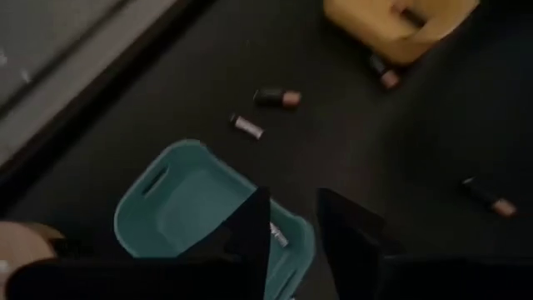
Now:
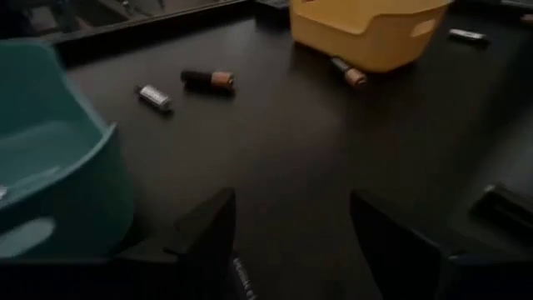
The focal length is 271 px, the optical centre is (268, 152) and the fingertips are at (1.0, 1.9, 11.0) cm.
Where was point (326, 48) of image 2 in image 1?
[362, 38]
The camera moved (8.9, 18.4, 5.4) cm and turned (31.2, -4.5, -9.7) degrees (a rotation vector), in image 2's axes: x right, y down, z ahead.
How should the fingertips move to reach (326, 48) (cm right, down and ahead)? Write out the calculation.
In image 1: (362, 38)
Lens distortion: small
Without the rotation = (362, 38) rotated by (-31.2, 4.5, 9.7) degrees = (386, 209)
Shift in y = 209 - 48 = 161 px
Pixels from centre = 209 - 152 = 57 px
Depth = (focal length · move down - pixels from centre · move ahead) / shift = (271 · 18.4 - 57 · 5.4) / 161 = (4986.4 - 307.8) / 161 = 4678.6 / 161 = 29.1 cm
Right of the camera = (x - centre x) · depth / focal length = (326 - 268) · 29.1 / 271 = 6.2 cm
Down from the camera = (y - centre y) · depth / focal length = (48 - 152) · 29.1 / 271 = -11.2 cm
Offset = (right, down, depth) - fingertips = (6.2, -11.2, 29.1) - (1.0, 1.9, 11.0) = (5.2, -13.1, 18.1) cm
Between the fingers? no
